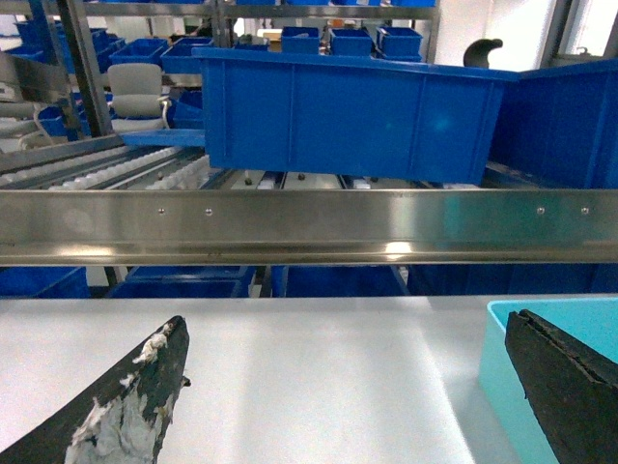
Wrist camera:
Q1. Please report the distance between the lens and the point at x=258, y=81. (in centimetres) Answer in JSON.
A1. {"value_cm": 55.6}

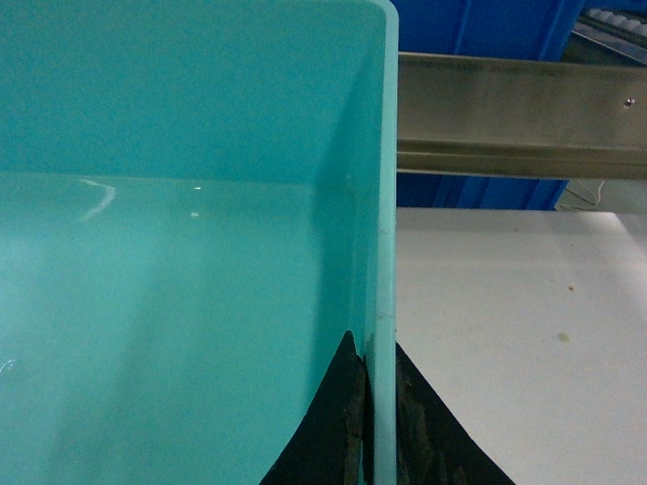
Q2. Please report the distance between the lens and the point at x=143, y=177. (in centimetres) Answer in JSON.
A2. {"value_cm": 21.3}

